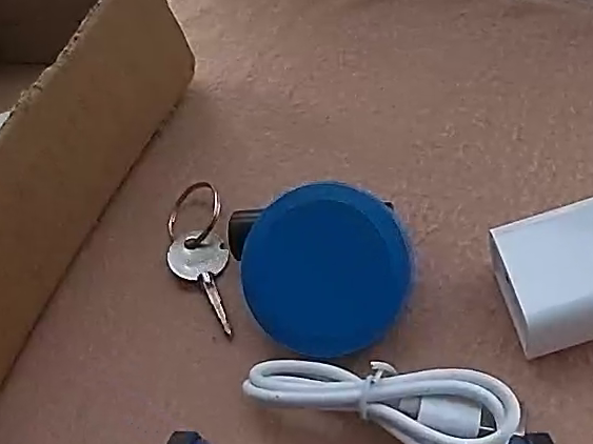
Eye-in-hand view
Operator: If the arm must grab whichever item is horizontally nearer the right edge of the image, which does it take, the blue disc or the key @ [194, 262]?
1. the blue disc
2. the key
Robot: 1
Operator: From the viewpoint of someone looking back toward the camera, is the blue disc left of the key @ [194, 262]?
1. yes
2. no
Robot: 1
